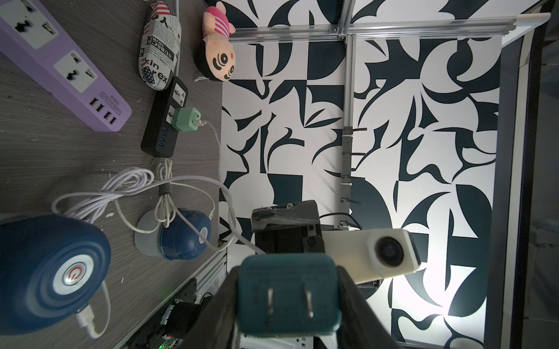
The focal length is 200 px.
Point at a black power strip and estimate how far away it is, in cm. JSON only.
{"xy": [160, 133], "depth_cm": 37.1}
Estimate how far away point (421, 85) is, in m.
0.684
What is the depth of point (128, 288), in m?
0.354
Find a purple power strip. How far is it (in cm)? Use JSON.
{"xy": [84, 93], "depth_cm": 24.3}
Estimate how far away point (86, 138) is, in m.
0.276
